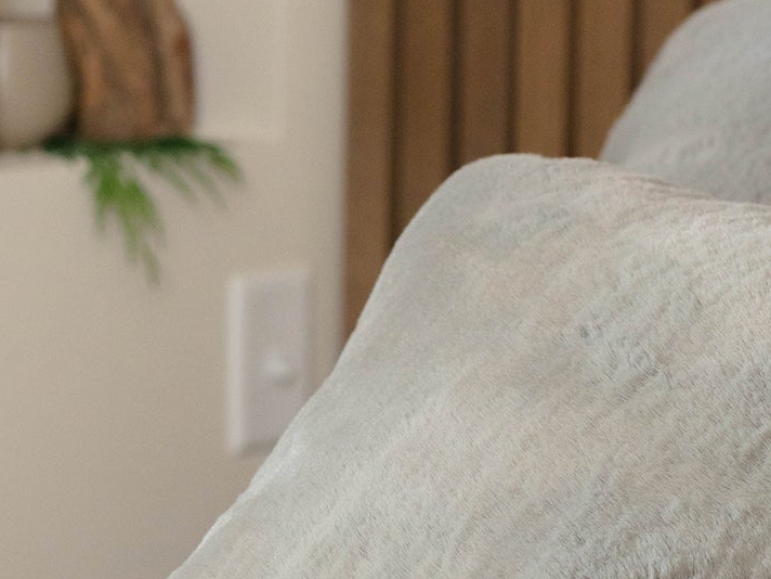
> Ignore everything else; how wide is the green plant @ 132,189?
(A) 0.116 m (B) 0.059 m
(A)
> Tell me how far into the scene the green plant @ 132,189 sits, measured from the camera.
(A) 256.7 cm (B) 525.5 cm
(A)
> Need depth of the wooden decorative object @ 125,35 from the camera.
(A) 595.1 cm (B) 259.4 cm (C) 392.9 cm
(B)
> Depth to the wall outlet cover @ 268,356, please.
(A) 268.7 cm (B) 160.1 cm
(A)
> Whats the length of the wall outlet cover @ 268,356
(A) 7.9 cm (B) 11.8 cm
(B)
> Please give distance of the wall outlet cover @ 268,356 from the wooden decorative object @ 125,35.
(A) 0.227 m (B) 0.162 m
(A)
